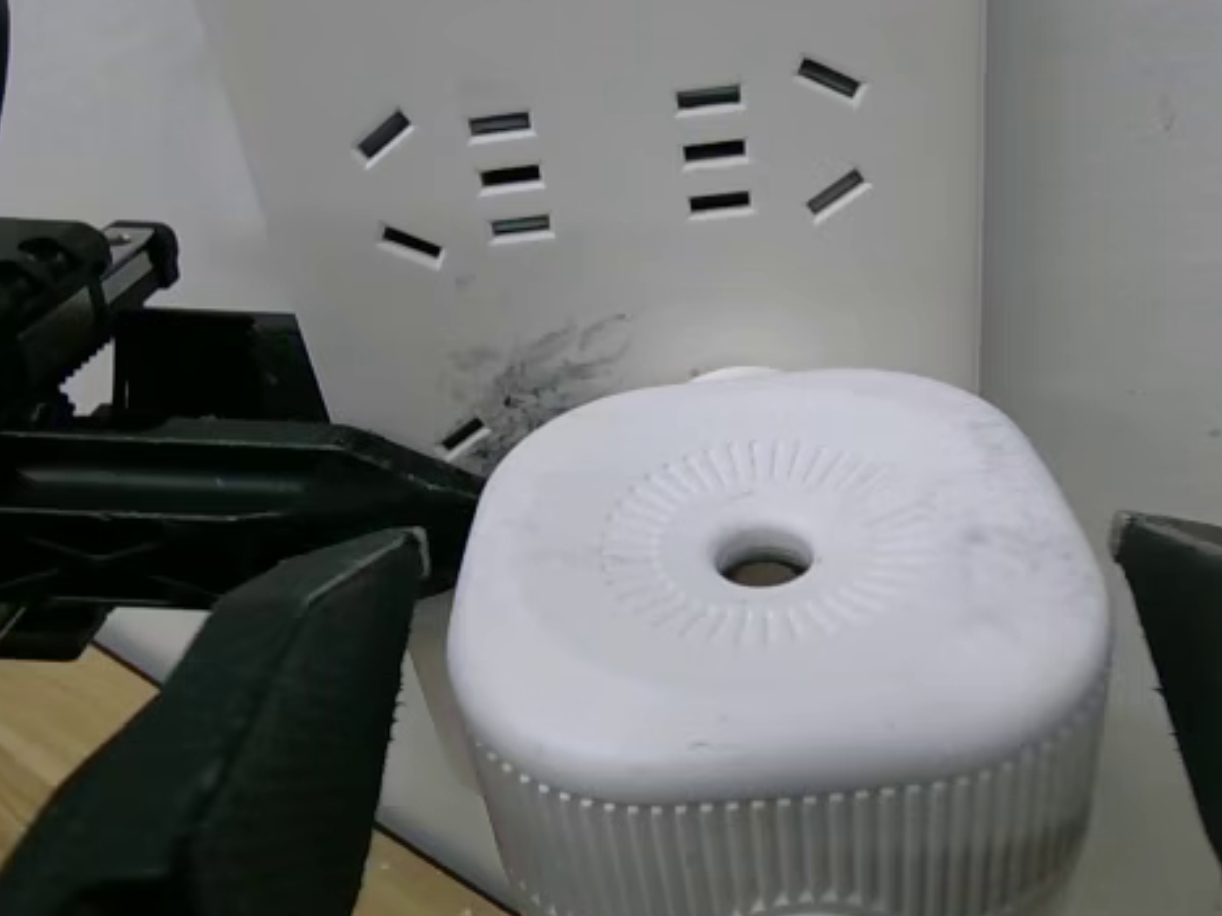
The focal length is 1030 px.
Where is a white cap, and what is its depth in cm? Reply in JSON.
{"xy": [786, 804], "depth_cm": 7.7}
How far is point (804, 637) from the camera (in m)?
0.087
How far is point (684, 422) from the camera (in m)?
0.116
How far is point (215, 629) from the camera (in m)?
0.074
